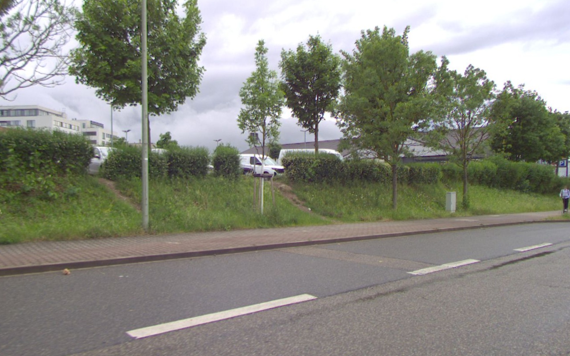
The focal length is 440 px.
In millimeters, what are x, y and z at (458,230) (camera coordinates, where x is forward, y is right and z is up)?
(17314, 6516, -1931)

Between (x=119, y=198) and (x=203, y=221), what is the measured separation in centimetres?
313

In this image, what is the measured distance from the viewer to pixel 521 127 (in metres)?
52.3

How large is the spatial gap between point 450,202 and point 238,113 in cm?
1607

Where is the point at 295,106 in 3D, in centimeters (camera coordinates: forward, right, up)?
(2544, 58, 394)

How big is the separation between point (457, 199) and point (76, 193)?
1021 inches

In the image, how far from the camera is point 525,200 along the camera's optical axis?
1573 inches

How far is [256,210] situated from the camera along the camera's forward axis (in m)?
15.8

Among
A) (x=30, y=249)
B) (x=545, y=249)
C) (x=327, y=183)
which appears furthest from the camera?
(x=327, y=183)

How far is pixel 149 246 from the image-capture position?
9779 millimetres

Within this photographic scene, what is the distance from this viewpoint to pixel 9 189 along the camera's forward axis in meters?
12.2

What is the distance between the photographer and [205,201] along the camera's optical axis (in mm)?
16709

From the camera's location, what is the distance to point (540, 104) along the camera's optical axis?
176ft

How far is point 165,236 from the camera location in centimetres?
1163

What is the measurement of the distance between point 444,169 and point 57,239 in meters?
31.9

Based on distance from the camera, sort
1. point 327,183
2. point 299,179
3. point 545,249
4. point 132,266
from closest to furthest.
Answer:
1. point 132,266
2. point 545,249
3. point 299,179
4. point 327,183

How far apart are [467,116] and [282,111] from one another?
50.2 ft

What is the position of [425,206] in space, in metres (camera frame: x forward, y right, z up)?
(26.64, 8.18, -1.62)

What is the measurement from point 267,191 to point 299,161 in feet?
12.5

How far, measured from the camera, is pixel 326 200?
70.9 ft

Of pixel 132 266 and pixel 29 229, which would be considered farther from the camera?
pixel 29 229

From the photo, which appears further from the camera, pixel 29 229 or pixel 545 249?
pixel 545 249

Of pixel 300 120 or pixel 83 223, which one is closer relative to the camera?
pixel 83 223
